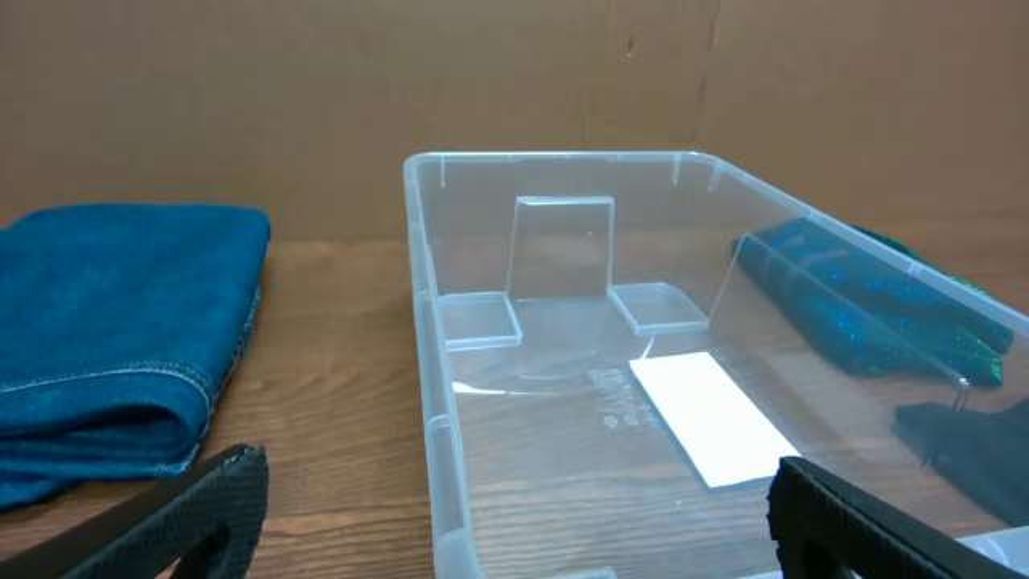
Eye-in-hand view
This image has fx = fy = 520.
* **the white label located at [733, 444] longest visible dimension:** 11.8 cm.
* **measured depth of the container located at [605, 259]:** 48.7 cm.
